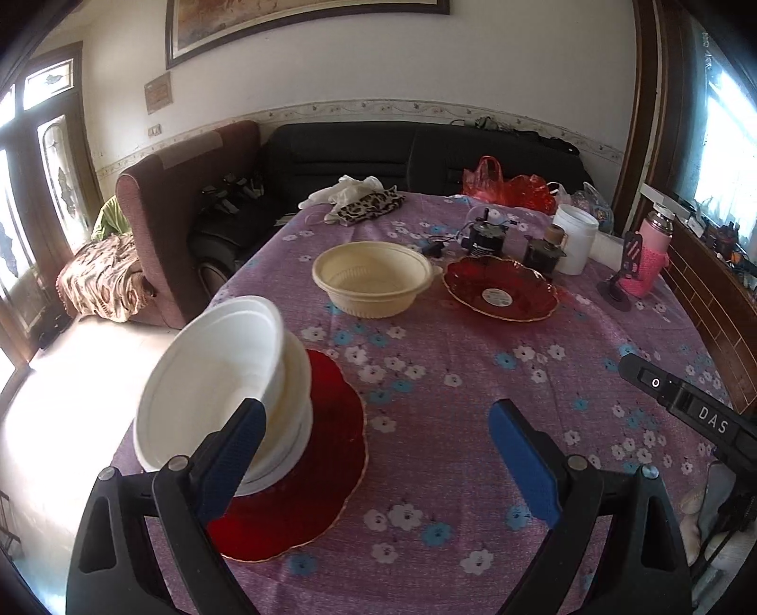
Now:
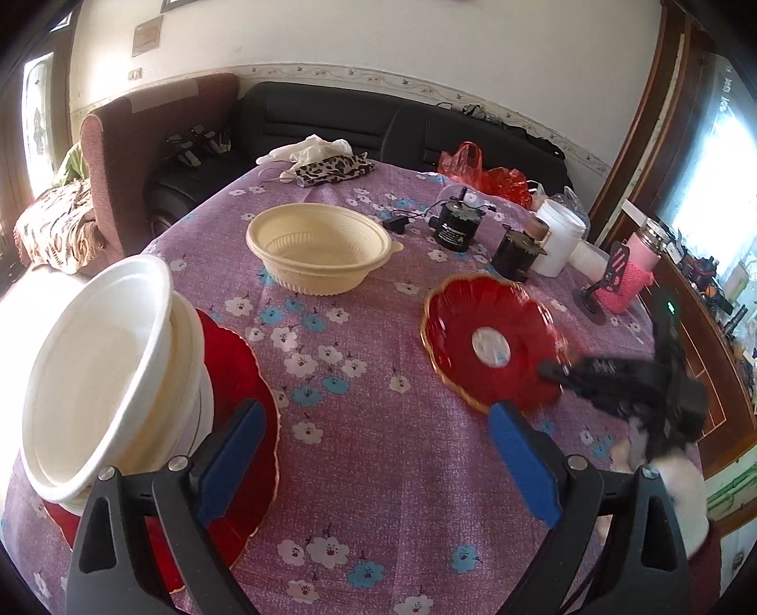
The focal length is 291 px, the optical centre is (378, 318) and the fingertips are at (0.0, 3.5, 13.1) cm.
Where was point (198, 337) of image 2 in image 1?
[304, 357]
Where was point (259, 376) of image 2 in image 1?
[348, 385]
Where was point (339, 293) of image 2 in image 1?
[395, 314]
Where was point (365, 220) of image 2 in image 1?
[406, 251]
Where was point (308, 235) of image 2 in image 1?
[361, 269]
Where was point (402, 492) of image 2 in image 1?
[462, 463]
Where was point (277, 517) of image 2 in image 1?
[363, 492]
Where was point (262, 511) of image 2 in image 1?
[351, 488]
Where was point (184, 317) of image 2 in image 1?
[290, 343]
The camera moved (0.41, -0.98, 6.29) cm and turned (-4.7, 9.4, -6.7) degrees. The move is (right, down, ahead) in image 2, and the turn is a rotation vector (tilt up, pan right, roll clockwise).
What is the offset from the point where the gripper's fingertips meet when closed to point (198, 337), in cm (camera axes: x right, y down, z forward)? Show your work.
Same point in image 1: (304, 357)
Lens distortion: too large to triangulate
Estimated depth ≈ 12.4 cm
Right of the camera ≈ -8.9 cm
Down from the camera ≈ 0.9 cm
From the fingertips = (right, down, depth) - fingertips = (-8.9, 0.9, 12.4) - (0.0, 3.5, 13.1) = (-8.9, -2.6, -0.7) cm
Would closing now pinch that exact spot? no
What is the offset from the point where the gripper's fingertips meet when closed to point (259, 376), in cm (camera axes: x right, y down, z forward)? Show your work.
Same point in image 1: (348, 385)
Lens distortion: too large to triangulate
Estimated depth ≈ 17.0 cm
Right of the camera ≈ -7.5 cm
Down from the camera ≈ 3.7 cm
From the fingertips = (right, down, depth) - fingertips = (-7.5, 3.7, 17.0) - (0.0, 3.5, 13.1) = (-7.5, 0.2, 3.9) cm
Would closing now pinch that exact spot? no
